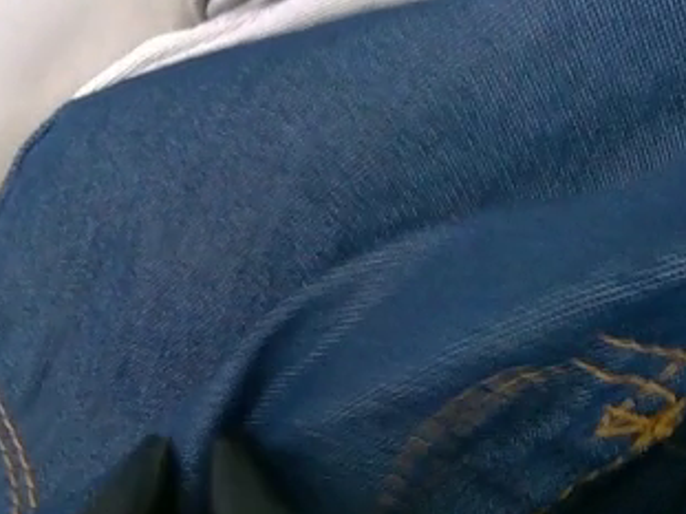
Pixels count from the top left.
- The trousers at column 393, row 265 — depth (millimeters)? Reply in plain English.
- The trousers at column 393, row 265 lies at roughly 131 mm from the camera.
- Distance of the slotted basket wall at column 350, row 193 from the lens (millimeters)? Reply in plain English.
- I don't see any slotted basket wall in this image.
